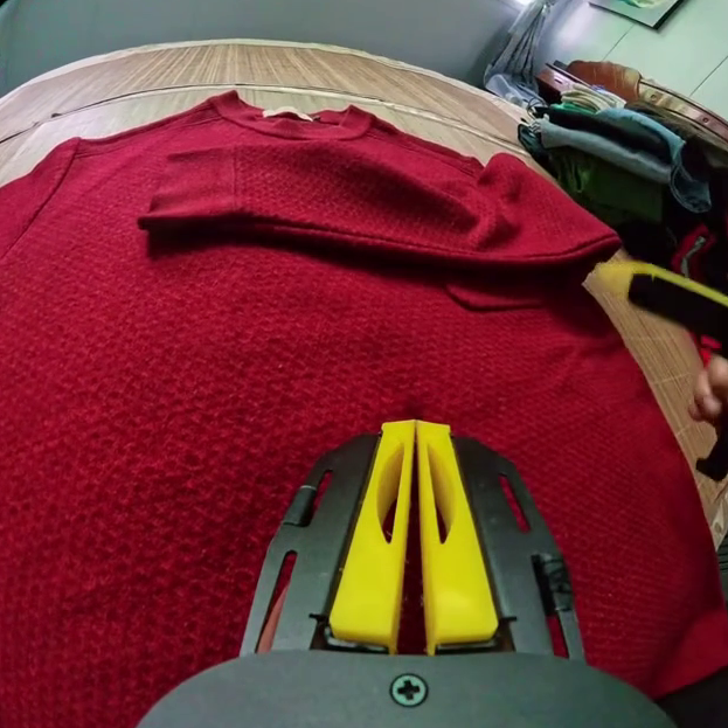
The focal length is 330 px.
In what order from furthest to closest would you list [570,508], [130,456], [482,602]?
1. [570,508]
2. [130,456]
3. [482,602]

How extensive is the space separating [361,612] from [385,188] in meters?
0.29

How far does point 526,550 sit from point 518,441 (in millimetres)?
130

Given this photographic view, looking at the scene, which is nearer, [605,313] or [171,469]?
[171,469]

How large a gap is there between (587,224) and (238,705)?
411 mm

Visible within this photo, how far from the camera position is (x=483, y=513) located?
7.7cm

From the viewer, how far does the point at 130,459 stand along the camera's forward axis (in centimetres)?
12.3

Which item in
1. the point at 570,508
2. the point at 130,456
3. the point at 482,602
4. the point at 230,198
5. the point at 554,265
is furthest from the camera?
the point at 554,265

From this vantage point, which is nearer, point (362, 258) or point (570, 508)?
point (570, 508)

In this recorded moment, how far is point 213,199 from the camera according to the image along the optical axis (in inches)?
8.87

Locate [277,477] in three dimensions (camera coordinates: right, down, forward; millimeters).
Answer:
(-39, 48, 138)

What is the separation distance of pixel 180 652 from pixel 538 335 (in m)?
0.30

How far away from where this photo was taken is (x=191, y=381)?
0.15 m

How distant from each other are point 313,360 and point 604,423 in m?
0.23

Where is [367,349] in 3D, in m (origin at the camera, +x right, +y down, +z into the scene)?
(0.002, -0.008, 0.191)

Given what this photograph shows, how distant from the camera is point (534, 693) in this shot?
3.0cm

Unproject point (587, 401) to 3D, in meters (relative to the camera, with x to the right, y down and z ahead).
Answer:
(0.176, 0.023, 0.225)

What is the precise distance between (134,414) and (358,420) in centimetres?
10.8

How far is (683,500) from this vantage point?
205 mm

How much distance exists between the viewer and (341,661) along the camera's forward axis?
4.1cm

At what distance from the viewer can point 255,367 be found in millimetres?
165

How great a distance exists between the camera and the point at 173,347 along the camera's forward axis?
159 millimetres

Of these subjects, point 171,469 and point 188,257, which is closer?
point 171,469
